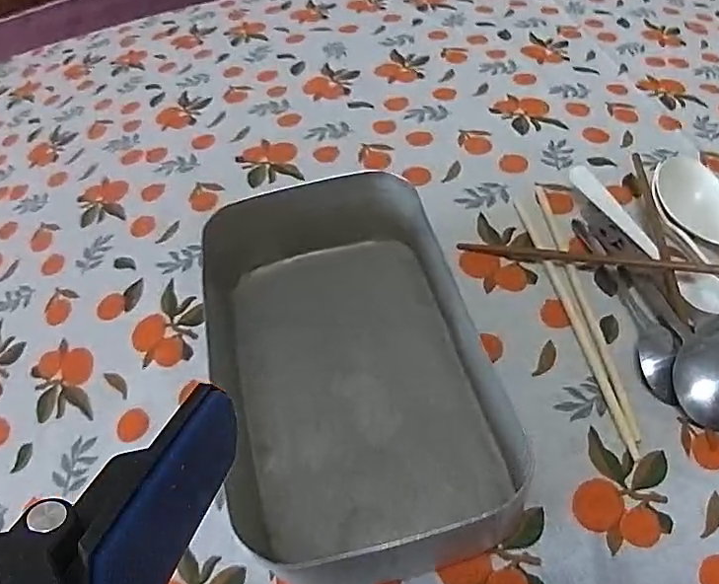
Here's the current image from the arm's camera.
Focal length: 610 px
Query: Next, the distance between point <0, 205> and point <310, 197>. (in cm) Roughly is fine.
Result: 32 cm.
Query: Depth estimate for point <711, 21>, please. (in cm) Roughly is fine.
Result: 55 cm.
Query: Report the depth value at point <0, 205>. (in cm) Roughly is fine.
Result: 47 cm.
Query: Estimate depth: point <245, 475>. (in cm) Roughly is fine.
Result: 27 cm.
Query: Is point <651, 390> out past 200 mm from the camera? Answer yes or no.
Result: Yes.
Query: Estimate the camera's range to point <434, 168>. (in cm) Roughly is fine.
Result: 43 cm.
